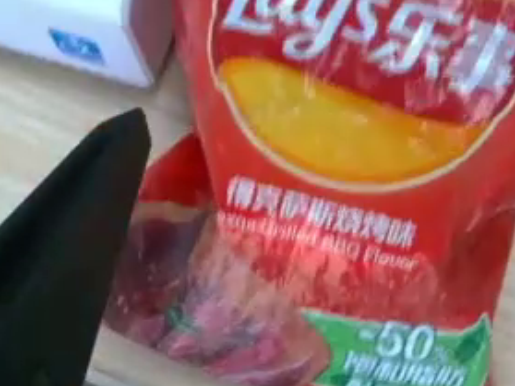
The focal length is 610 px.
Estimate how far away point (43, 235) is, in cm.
8.6
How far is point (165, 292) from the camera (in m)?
0.160
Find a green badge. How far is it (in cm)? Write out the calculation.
Position in the image: (412, 366)
Edges: (331, 360), (488, 365)
Span in pixels = √((488 - 331)² + (365 - 360)²) = 157 px
Actual span ≈ 4.5 cm
Distance from the camera = focal length · actual span / span in pixels = 610 · 4.5 / 157 = 17.5 cm
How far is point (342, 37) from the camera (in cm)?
14.5
